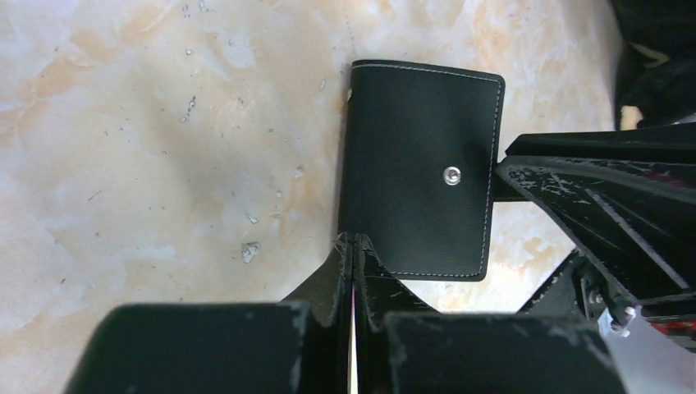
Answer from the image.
Prompt: By how much does the camera's distance to the spot at (306,73) exceed its distance to the spot at (43,23)? Reply in plain English.
Response: Approximately 2.1 inches.

Prompt: camera to the spot at (441,241) distance pls
Reply in plain English.
Response: 7.1 inches or so.

Prompt: Checking: how far is the spot at (65,245) from the spot at (190,154)? Reply in plain English.
Response: About 2.0 inches, straight-line.

